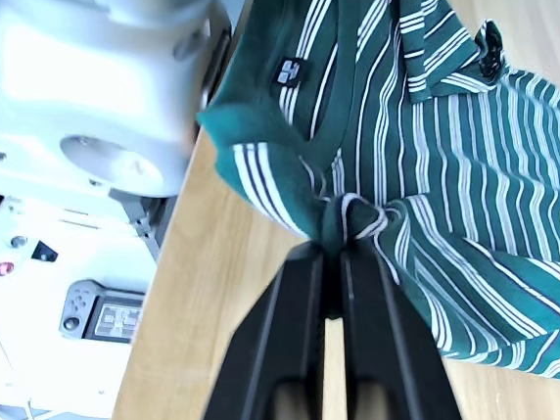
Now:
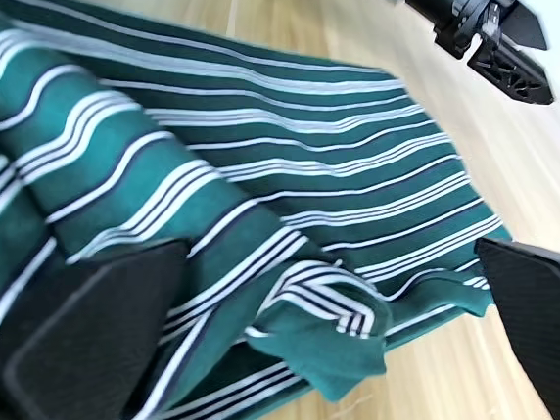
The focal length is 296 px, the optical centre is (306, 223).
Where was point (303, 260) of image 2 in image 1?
moved
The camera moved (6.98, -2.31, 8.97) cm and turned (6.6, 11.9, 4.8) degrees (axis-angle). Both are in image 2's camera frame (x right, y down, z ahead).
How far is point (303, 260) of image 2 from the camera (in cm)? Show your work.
In image 1: it moved, so can't triangulate
Estimated depth ≈ 11.5 cm
